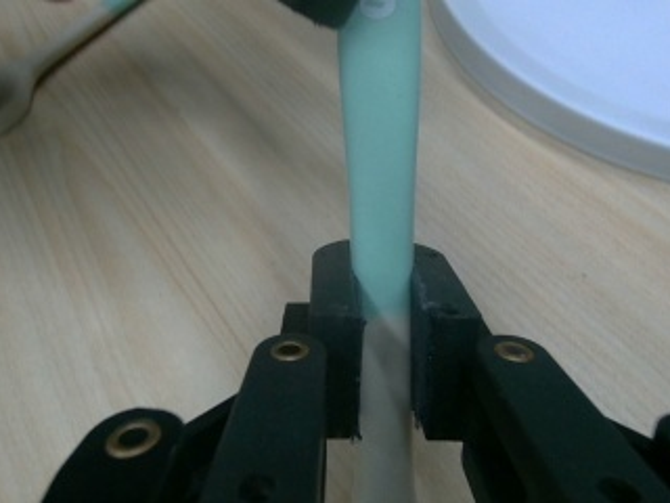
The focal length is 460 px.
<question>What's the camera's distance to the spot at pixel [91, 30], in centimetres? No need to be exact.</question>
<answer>19 cm</answer>
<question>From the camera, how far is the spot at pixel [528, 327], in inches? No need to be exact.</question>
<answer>5 in</answer>
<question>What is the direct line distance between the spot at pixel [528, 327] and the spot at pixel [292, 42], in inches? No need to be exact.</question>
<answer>5 in</answer>
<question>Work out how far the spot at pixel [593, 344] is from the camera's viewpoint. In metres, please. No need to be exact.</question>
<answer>0.12 m</answer>
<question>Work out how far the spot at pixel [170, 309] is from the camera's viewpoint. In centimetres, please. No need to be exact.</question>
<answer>13 cm</answer>
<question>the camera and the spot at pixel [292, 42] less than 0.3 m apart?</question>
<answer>yes</answer>
